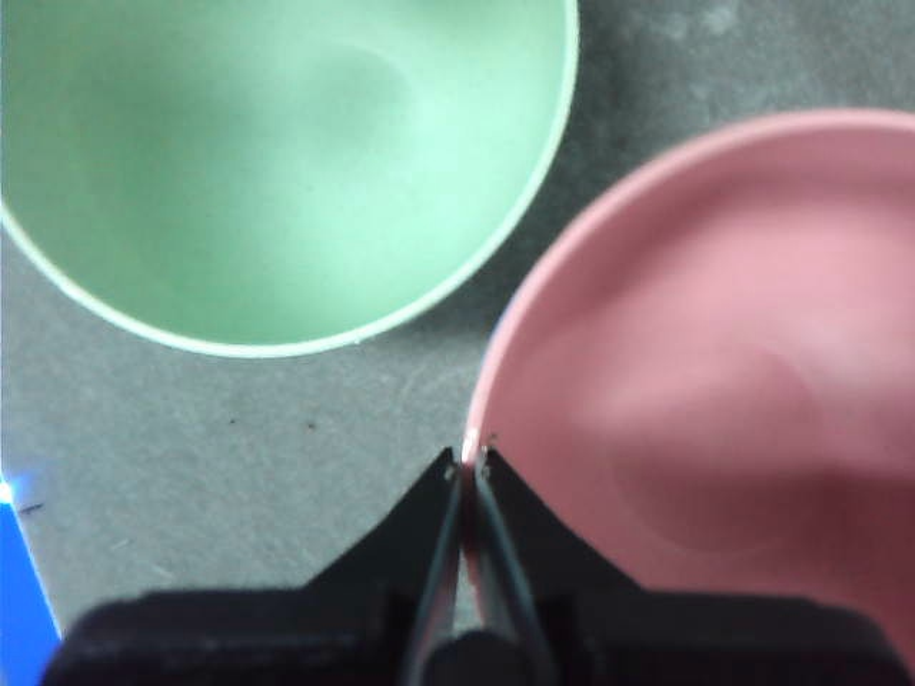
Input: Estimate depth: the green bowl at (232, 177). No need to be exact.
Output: Somewhere near 21cm.
